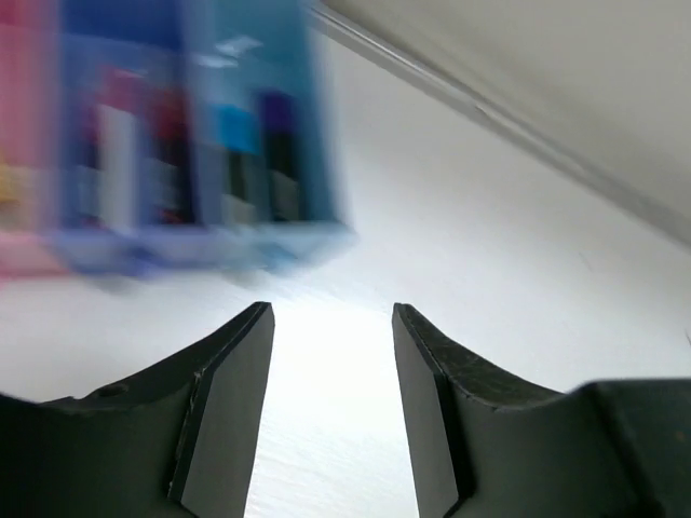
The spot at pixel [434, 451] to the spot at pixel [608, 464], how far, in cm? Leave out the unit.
5.2
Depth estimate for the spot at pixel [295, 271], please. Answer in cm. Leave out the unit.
30.1
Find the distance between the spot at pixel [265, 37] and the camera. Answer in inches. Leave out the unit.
11.9
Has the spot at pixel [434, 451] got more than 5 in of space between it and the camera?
no
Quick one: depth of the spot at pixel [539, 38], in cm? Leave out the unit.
35.7
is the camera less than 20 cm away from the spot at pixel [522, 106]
no
